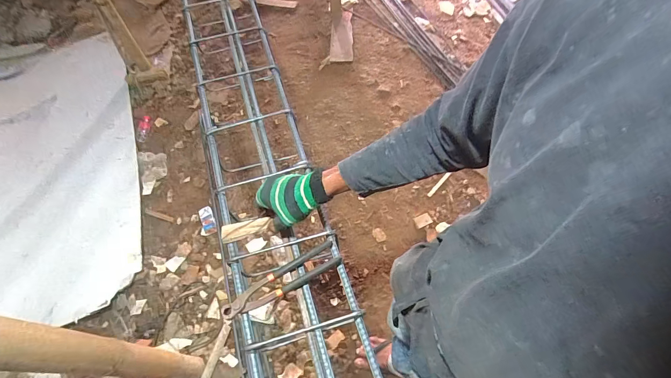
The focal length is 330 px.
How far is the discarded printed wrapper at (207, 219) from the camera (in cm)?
148.5
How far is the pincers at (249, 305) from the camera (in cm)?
59.0
